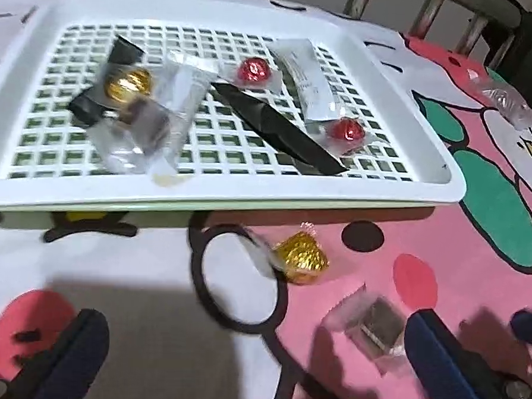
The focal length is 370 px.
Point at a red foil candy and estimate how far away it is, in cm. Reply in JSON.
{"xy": [346, 129], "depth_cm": 23.3}
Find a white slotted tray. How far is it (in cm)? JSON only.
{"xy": [19, 153], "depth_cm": 17.6}
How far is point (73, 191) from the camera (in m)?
0.141
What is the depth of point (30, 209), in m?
0.136
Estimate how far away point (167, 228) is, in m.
0.186
